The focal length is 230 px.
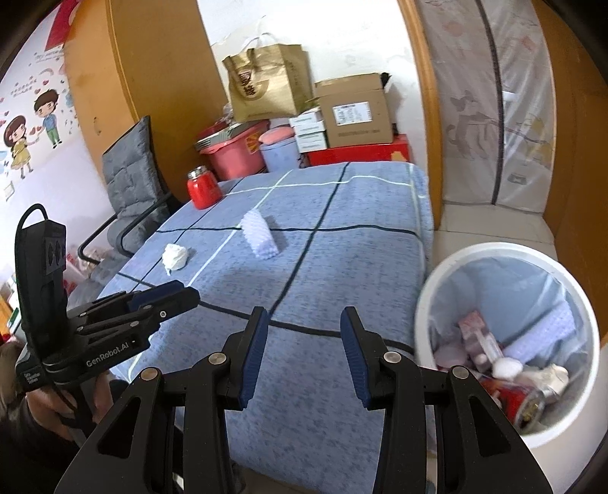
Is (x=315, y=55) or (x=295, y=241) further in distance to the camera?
(x=315, y=55)

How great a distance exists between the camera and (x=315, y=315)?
0.730 feet

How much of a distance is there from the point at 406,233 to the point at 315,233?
12.6cm

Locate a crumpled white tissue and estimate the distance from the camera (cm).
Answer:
(175,255), 35.1 cm

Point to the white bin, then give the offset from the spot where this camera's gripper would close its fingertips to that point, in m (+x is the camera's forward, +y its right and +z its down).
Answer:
[494, 253], offset (0.088, 0.236, -0.040)

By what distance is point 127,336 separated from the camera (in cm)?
10.4

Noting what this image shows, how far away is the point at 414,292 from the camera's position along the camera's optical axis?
216mm

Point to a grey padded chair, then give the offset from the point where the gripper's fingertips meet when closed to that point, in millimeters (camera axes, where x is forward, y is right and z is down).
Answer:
(131, 179), offset (484, -586, -299)

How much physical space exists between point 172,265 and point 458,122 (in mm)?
1311

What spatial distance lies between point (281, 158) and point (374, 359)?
0.943m

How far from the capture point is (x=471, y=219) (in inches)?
40.15

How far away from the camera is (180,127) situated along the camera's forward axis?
31.42 inches

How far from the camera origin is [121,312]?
6.37 inches

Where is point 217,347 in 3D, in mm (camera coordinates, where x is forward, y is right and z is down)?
(219, -88, 96)

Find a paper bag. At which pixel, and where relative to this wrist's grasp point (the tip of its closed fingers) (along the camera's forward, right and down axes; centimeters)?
[270, 86], offset (55.1, -11.7, -65.2)

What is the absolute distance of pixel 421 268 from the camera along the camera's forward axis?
243 mm

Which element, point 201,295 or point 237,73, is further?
point 237,73

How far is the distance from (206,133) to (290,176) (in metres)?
0.617

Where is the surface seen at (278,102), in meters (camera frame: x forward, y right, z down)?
(0.729, -0.089, -0.569)

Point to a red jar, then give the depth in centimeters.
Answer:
(203,189), 54.0 centimeters

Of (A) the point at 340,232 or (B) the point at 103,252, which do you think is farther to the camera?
(B) the point at 103,252

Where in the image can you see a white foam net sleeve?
(260, 236)

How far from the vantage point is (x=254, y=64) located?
2.002ft
